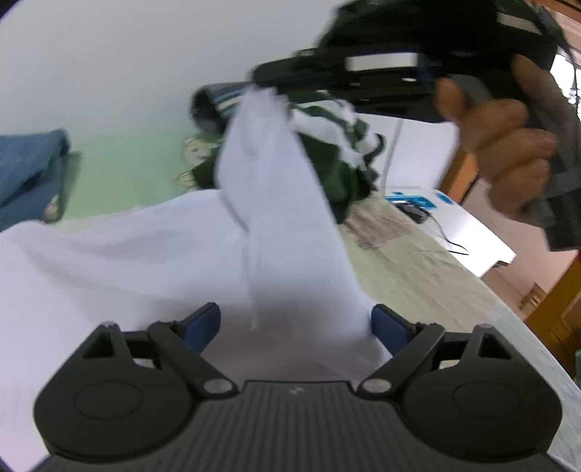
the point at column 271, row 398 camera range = 2.2 inches
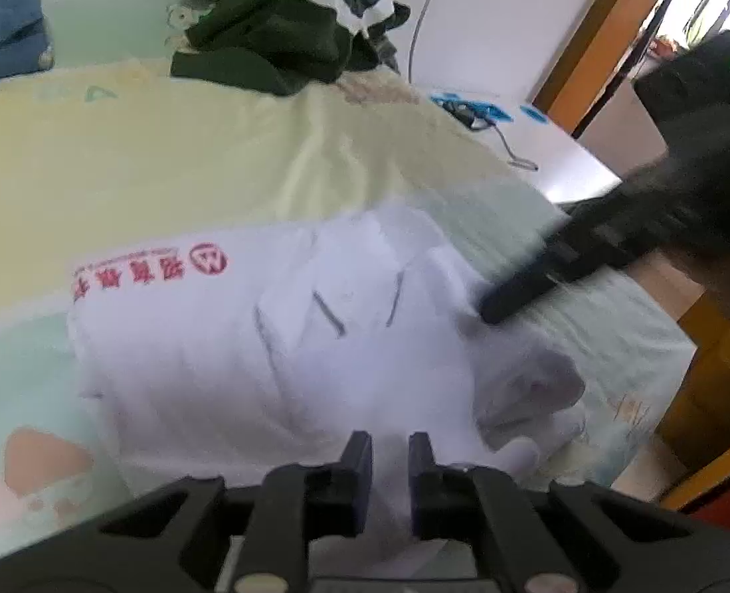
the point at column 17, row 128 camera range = 12.8 inches
